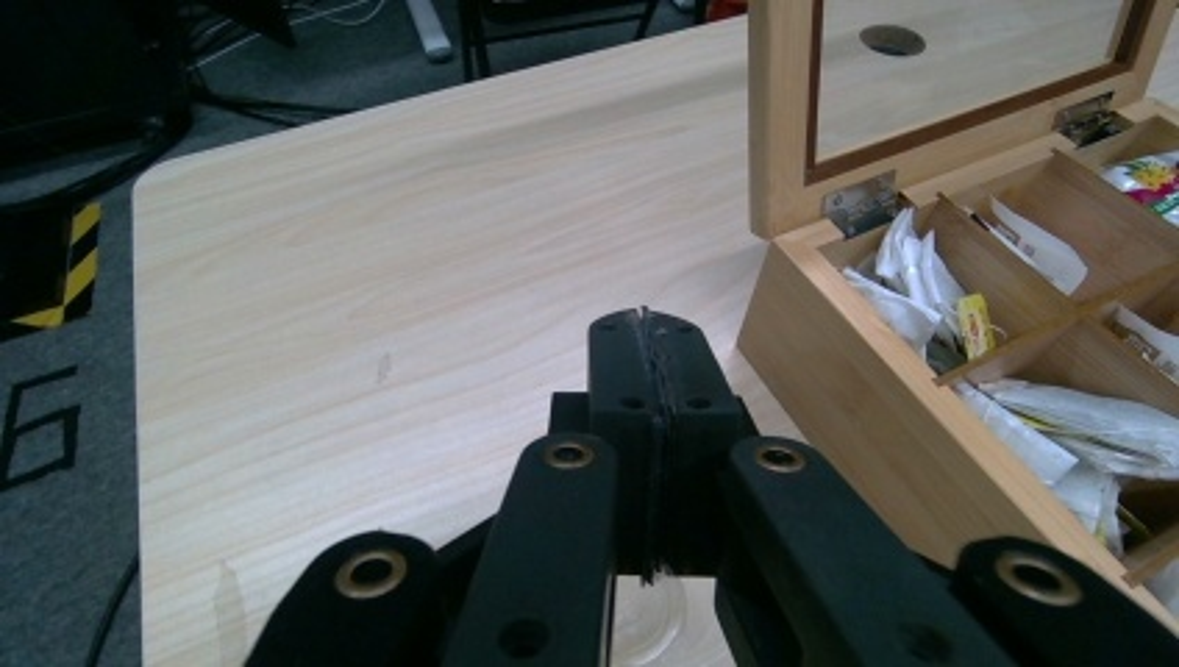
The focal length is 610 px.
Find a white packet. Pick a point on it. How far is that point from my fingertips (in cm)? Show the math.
Where the fingertips would meet: pixel (641, 373), depth ≈ 11.4 cm
White packet: pixel (1058, 262), depth ≈ 25.5 cm
Ahead = object depth − fingertip depth = 25.5 − 11.4 = 14.1 cm
Right of the fingertips ≈ 19.0 cm
Down from the fingertips ≈ -3.8 cm
Distance = √(ahead² + right² + down²) = √(14.1² + 19.0² + (-3.8)²) = 24.0 cm
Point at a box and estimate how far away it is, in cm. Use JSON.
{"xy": [1083, 62], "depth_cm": 28.4}
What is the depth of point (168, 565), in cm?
24.0
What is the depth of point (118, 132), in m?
1.408
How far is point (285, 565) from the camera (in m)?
0.240
